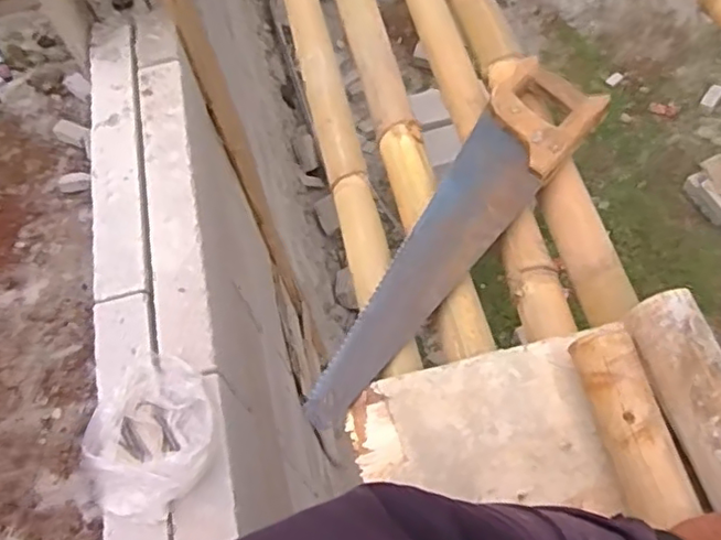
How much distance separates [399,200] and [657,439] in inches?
15.79

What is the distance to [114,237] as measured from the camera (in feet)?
3.203

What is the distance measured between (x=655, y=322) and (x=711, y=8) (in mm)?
676

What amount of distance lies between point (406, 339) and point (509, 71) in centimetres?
39.1

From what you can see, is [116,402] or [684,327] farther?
[116,402]

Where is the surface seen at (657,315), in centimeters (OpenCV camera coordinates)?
(26.7, 4.1, 59.7)

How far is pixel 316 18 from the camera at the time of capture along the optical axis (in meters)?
0.984

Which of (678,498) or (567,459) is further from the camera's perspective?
(567,459)

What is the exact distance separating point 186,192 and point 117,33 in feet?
1.409

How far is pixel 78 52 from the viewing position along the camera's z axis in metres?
1.229

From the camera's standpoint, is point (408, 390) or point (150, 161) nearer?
point (408, 390)

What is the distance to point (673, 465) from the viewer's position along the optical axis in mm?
546

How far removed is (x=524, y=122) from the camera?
79.1 cm

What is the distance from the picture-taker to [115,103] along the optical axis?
1138 millimetres

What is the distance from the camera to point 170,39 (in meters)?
1.206

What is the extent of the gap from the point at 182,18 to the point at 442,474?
1.047m

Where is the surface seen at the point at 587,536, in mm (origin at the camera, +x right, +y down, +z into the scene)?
(142, 167, 416)

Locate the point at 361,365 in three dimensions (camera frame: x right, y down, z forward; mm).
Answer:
(1, 98, 683)

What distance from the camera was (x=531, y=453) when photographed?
61.4cm

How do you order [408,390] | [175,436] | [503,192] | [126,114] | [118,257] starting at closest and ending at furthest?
[408,390]
[503,192]
[175,436]
[118,257]
[126,114]

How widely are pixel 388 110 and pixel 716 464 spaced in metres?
0.565

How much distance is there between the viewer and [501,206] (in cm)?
74.6

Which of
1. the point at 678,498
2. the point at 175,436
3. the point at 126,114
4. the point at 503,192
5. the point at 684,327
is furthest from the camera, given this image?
the point at 126,114
